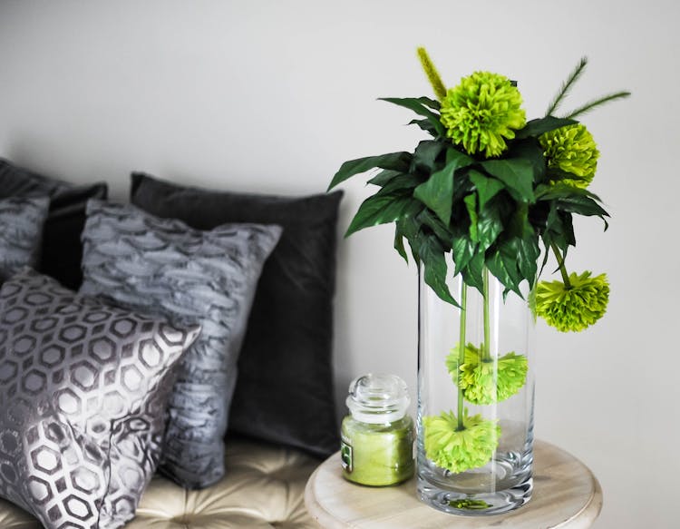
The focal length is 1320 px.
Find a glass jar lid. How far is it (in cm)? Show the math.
Pixel: (378, 398)
Endpoints: (346, 399), (409, 398)
Apparent span = sqrt((409 - 346)**2 + (399 - 398)**2) = 63 px
Real span ~ 8.7 cm
Depth = focal length * real span / apparent span = 1320 * 8.7 / 63 = 182.3 cm
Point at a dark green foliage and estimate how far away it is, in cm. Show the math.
Pixel: (473, 202)
Endpoints: (332, 186), (604, 219)
Apparent span = sqrt((604 - 332)**2 + (219 - 186)**2) = 274 px
Real span ~ 34.1 cm
Depth = focal length * real span / apparent span = 1320 * 34.1 / 274 = 164.3 cm
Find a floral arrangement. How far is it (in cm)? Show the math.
Pixel: (489, 226)
Endpoints: (485, 462), (492, 73)
Apparent span = sqrt((492 - 485)**2 + (462 - 73)**2) = 389 px
Real span ~ 48.8 cm
Depth = focal length * real span / apparent span = 1320 * 48.8 / 389 = 165.6 cm
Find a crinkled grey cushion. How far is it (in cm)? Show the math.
Pixel: (184, 296)
Endpoints: (160, 220), (219, 478)
Apparent span = sqrt((219 - 160)**2 + (478 - 220)**2) = 265 px
Real span ~ 44.3 cm
Depth = focal length * real span / apparent span = 1320 * 44.3 / 265 = 220.7 cm
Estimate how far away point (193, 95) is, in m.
2.605
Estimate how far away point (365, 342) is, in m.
2.410
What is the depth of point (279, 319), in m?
2.340
